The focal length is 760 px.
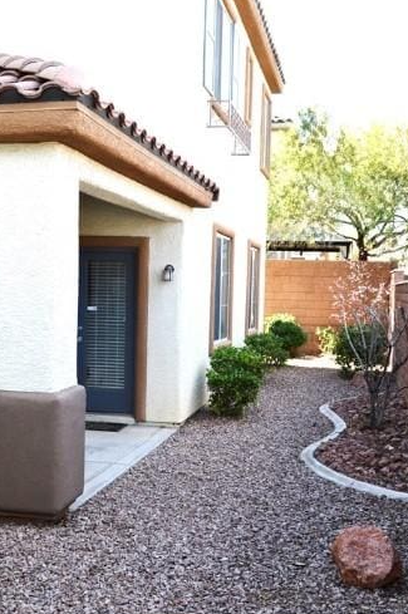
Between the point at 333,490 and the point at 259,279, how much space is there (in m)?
11.2

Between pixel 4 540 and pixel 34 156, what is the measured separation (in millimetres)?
2896

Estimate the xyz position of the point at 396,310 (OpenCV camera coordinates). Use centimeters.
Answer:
(348, 7, 1389)

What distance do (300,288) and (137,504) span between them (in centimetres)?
1511

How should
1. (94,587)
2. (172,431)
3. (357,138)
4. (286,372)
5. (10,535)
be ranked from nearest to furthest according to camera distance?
(94,587) → (10,535) → (172,431) → (286,372) → (357,138)

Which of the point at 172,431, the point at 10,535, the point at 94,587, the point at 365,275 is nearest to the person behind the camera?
the point at 94,587

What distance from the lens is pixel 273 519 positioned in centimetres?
633

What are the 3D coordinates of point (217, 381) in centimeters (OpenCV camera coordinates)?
(19, 104, 1060)

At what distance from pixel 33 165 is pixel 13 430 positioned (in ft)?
6.68

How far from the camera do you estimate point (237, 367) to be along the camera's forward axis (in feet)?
35.8

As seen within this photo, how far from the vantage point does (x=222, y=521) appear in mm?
6266

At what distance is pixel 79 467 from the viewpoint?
247 inches

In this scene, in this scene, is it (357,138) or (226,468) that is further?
(357,138)

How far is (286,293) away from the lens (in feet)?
69.8

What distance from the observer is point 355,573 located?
15.8 ft

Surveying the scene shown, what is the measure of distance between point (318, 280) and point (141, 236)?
1154cm

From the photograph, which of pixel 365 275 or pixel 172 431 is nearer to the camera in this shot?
pixel 172 431

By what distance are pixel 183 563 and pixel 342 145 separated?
21971 millimetres

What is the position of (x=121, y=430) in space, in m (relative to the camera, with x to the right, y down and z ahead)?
(-1.08, 1.61, 9.89)

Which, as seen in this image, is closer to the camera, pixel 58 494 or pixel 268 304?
pixel 58 494

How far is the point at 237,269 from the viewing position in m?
14.6

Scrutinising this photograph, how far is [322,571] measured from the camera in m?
5.12

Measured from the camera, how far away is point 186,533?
596 centimetres
